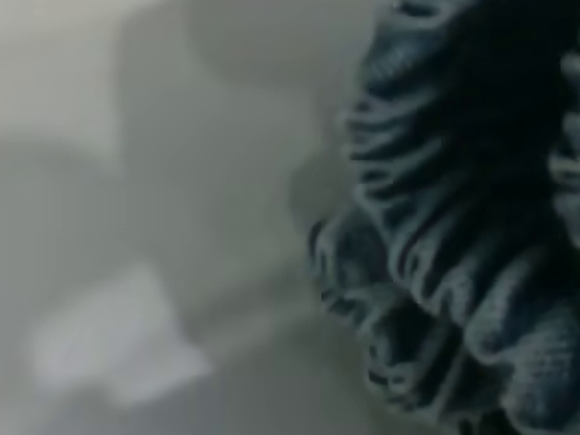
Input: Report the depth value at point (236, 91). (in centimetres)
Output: Around 15.3 centimetres.
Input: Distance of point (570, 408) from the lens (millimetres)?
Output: Around 104 millimetres.
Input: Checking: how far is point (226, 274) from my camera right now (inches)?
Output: Around 6.0 inches.
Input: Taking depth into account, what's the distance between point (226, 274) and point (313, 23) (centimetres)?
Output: Around 4.4 centimetres.
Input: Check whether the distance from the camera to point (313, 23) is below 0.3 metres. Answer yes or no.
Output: Yes.
